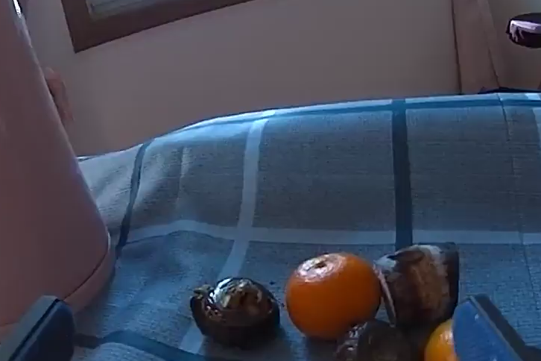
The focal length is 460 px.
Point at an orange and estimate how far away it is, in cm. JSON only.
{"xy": [334, 291], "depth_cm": 20.4}
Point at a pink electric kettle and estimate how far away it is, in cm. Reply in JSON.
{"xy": [4, 227], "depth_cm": 23.8}
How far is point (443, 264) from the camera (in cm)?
20.0
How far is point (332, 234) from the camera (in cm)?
28.4
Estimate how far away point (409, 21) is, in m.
1.862
